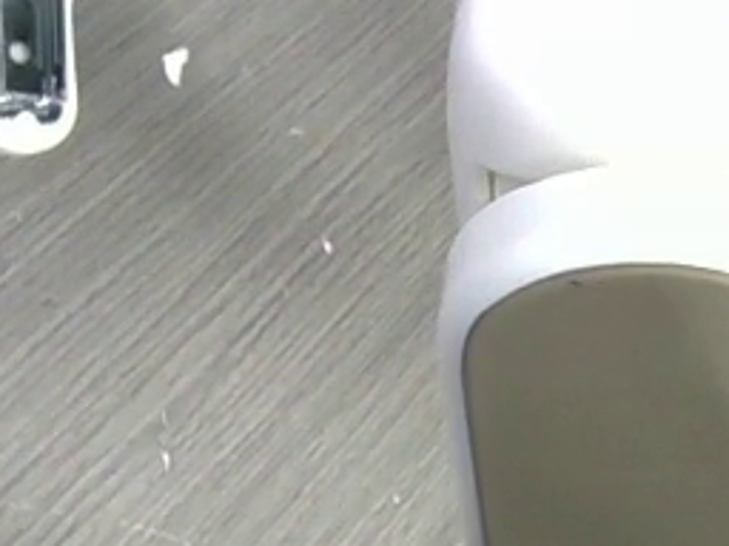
The scene depth at the point at (223, 311) is 35.2 cm.
Looking at the point at (183, 251) and the point at (727, 382), what sits nearer the lens is the point at (727, 382).
As for the point at (707, 75) and the point at (200, 294), the farther away is the point at (200, 294).
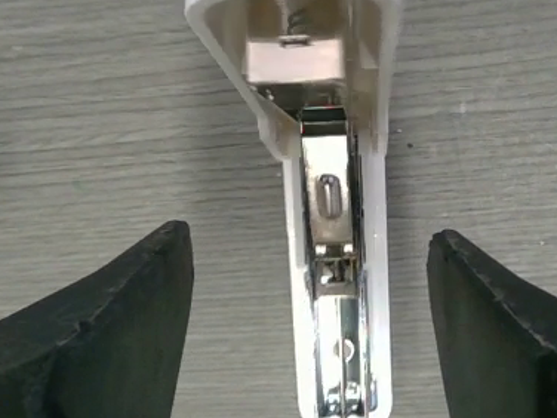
The scene depth at the point at (323, 249) is 16.2 cm.
Looking at the point at (243, 194) and the point at (519, 412), what sits nearer the lens is the point at (519, 412).
As for the point at (387, 273) and the point at (107, 399), the farther away is the point at (387, 273).
